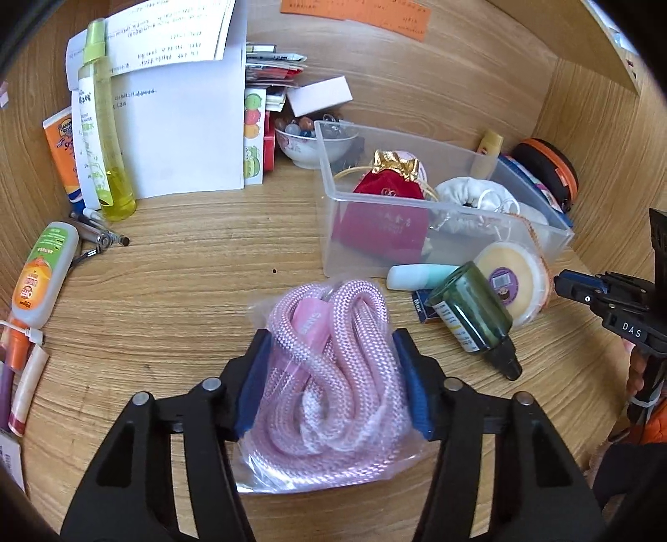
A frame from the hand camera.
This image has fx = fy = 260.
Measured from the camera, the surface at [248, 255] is 19.4 centimeters away.
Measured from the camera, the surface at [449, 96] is 32.3 centimeters away.
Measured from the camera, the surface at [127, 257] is 16.9 centimeters away.
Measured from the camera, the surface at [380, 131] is 25.0 centimeters away.
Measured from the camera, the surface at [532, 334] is 17.8 centimeters away.
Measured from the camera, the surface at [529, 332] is 17.9 centimeters away.
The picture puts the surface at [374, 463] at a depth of 7.6 centimeters.
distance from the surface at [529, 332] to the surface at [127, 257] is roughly 36.4 centimeters
